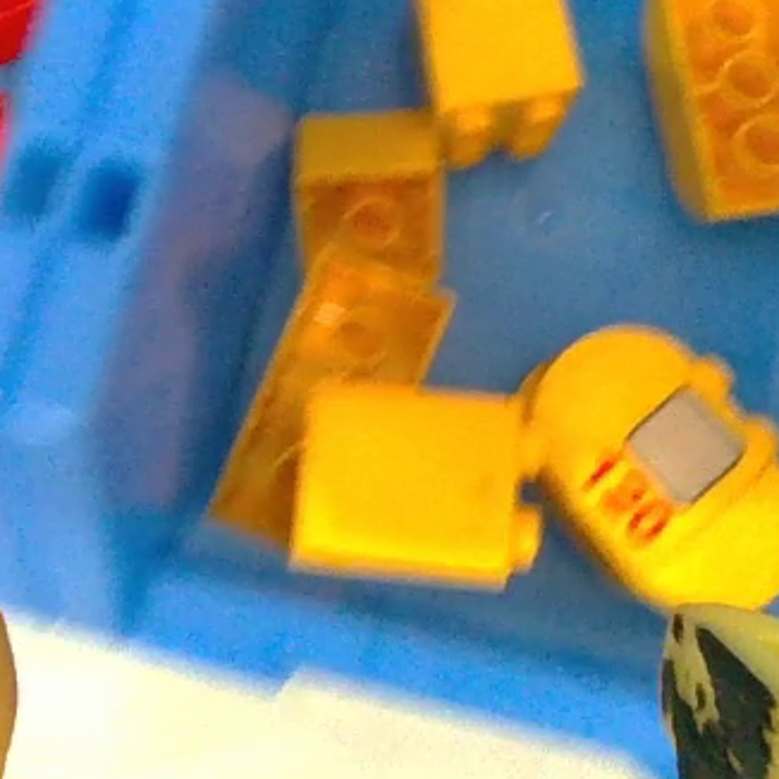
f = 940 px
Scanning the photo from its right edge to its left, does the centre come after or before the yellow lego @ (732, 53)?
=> After
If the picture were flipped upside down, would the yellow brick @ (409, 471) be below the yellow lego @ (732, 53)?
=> No
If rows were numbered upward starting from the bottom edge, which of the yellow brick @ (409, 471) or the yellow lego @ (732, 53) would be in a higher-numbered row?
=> The yellow lego
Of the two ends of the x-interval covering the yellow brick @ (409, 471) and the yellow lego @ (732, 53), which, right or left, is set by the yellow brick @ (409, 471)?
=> Left
